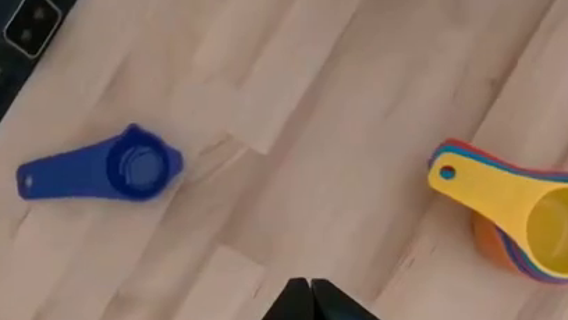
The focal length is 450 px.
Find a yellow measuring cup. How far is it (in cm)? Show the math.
Position in the image: (543, 220)
Edges: (509, 266), (534, 169)
Size in the image = sqrt((534 - 509)^2 + (266 - 169)^2) = 100 px
Real size: about 7.3 cm
Distance = focal length * real size / size in the image = 450 * 7.3 / 100 = 32.9 cm
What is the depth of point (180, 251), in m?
0.366
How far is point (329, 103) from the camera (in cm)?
36.9
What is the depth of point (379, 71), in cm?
37.1
